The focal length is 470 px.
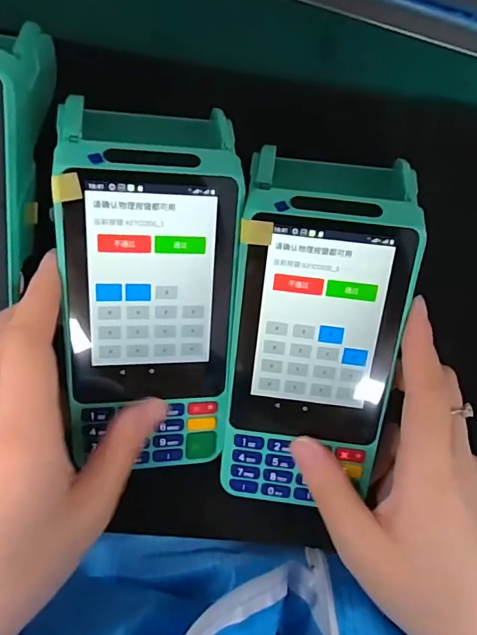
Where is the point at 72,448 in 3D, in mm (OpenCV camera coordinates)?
(-77, 61, 219)

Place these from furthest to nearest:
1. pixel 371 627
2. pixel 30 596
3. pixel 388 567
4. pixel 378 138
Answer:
1. pixel 378 138
2. pixel 371 627
3. pixel 388 567
4. pixel 30 596

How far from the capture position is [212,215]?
19.8 centimetres

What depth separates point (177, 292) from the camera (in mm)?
206

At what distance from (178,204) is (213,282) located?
37 millimetres

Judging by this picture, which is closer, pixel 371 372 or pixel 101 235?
pixel 101 235

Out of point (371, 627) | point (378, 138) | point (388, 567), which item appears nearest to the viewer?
point (388, 567)

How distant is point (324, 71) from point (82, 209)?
6.69 inches

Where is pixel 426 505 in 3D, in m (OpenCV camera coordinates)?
(0.075, 0.076, 0.189)

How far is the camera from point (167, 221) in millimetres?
194

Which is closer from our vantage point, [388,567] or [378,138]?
[388,567]

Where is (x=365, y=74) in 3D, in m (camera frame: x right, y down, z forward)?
(0.072, -0.138, 0.266)

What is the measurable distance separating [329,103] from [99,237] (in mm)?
163

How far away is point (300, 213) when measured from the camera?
19.4 centimetres

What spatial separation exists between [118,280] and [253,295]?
0.06 m

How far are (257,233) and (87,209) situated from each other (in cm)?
6.9

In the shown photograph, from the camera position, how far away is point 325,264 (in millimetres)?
200

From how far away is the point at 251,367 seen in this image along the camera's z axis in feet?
0.71

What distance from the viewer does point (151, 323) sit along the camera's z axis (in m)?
0.21

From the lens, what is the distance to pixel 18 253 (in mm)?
205

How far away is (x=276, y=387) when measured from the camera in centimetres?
21.8

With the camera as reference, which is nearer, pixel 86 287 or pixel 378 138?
pixel 86 287

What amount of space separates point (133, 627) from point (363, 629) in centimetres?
11.4
